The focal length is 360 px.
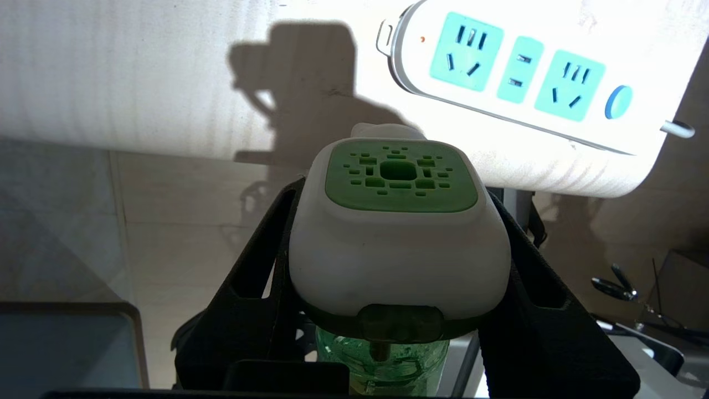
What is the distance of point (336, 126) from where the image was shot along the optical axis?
235 millimetres

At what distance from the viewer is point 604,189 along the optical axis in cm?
27.5

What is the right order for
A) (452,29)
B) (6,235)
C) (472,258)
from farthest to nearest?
(6,235) > (452,29) > (472,258)

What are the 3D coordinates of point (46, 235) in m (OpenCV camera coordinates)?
(-0.925, 0.094, 1.063)

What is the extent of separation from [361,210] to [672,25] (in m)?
0.27

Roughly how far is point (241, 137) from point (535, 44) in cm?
18.1

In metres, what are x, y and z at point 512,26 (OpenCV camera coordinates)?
(0.084, -0.095, 0.191)

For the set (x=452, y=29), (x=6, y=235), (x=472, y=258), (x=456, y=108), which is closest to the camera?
(x=472, y=258)

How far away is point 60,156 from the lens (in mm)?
957

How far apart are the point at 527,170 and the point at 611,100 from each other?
6.6 cm

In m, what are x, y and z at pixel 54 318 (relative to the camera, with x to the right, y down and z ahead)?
(-0.946, 0.361, 1.113)

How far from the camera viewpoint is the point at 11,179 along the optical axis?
0.98 meters

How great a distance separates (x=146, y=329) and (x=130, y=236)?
383 millimetres

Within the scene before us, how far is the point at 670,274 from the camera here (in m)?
1.15

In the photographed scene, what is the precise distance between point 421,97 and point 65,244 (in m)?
1.27

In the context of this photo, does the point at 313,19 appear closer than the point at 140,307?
Yes

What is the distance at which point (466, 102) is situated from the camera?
0.666 ft

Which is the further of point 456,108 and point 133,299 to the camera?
point 133,299

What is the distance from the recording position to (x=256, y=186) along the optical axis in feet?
3.34

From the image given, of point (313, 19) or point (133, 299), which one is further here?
point (133, 299)

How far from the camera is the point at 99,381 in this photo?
1.01 metres

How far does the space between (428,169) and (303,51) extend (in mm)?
158

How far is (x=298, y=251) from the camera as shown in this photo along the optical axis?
8.2 cm
